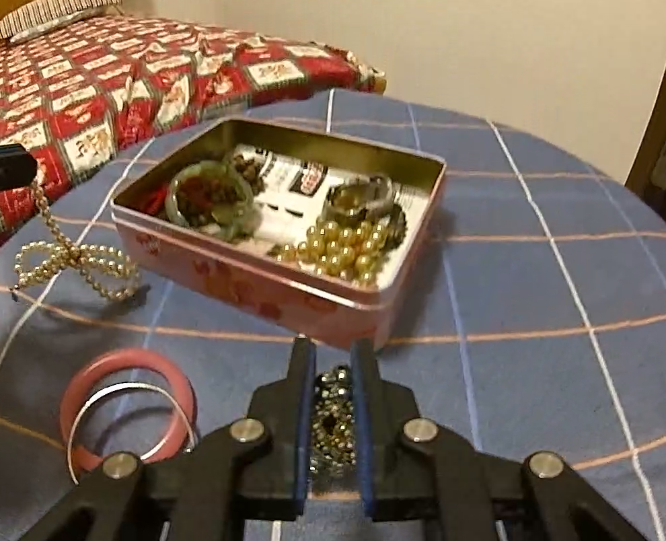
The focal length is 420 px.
> depth of the tablecloth at (542, 273)
In centimeters, please. Digits only.
26.8
> Give me the range from the camera to the surface at (403, 356). In centimeters, please. Digits only.
22.3
> distance camera the surface at (485, 44)
In centimeters, please. Digits only.
121.0
> Does the surface at (342, 526) sit beyond the 6.5 cm mark from the camera? Yes or no?
yes
